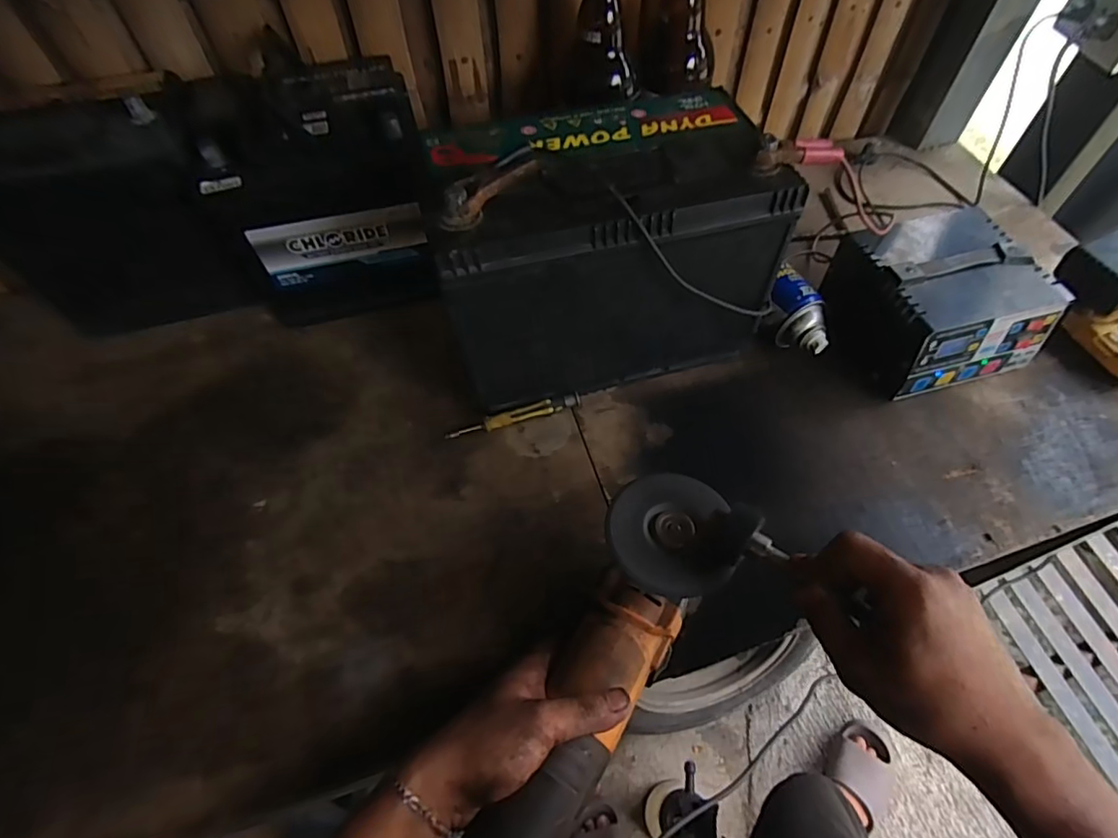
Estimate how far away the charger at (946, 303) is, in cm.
57.9
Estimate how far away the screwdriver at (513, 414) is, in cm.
54.1
